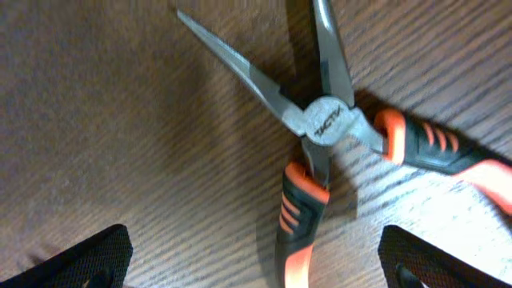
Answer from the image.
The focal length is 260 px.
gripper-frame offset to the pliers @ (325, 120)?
Right: 2.4 cm / up: 4.2 cm / forward: 1.0 cm.
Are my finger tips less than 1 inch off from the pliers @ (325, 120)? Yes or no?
No.
